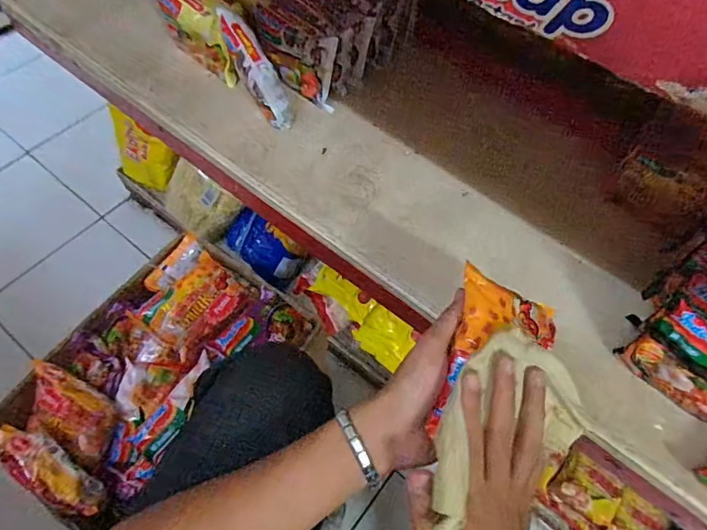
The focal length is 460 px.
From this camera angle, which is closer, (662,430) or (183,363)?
(662,430)

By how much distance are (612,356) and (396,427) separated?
0.304 m

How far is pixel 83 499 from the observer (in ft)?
1.711

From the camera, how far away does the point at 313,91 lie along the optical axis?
64.9cm

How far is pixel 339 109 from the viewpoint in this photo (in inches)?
26.26

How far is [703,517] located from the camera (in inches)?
16.35

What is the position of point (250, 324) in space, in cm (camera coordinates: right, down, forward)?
(-13.9, 8.1, 63.5)

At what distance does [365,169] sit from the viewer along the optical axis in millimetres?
614

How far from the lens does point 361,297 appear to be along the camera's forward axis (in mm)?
650

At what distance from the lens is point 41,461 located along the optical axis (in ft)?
1.730

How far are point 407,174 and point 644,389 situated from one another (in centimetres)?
37.7

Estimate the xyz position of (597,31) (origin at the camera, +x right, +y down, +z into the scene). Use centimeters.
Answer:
(10.3, -9.8, 18.4)

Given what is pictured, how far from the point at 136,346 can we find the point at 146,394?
7.0cm

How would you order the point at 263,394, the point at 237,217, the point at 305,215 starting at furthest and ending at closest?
the point at 237,217 → the point at 305,215 → the point at 263,394

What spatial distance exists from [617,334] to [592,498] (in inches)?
14.91

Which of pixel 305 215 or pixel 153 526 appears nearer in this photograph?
pixel 153 526

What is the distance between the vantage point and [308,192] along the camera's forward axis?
58.6 cm

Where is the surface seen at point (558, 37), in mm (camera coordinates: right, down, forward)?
(92, -102, 197)

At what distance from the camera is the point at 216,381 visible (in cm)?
42.7

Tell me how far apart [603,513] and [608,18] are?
0.789 metres

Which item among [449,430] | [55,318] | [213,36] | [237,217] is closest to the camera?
[449,430]

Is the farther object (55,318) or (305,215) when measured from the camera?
(55,318)

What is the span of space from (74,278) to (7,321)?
0.557ft
